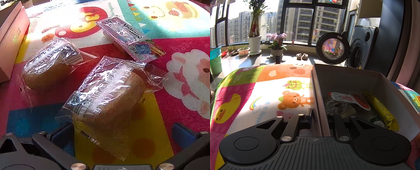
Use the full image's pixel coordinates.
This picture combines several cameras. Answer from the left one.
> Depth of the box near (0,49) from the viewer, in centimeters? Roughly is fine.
19 centimeters.
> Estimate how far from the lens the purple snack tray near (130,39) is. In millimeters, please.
200 millimeters.
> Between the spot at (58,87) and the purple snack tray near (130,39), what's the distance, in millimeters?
118 millimeters.
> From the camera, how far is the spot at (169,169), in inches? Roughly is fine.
2 inches.
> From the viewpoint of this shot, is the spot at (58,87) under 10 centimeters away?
Nope.
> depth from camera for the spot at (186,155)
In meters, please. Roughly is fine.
0.06 meters.
